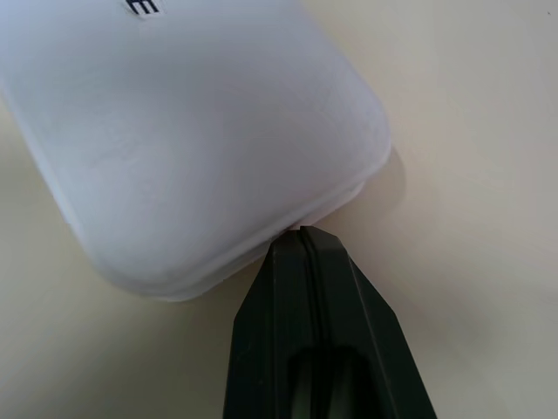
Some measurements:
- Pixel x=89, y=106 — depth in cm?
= 8.6
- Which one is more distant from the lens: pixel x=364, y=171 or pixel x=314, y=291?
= pixel x=364, y=171
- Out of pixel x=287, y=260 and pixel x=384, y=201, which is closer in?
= pixel x=287, y=260
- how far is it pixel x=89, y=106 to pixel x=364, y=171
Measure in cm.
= 7.2
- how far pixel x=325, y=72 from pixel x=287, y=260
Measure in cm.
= 6.0
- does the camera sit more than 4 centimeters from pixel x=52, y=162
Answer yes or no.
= Yes
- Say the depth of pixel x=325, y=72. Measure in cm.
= 10.1
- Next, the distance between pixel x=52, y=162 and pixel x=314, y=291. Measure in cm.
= 6.7
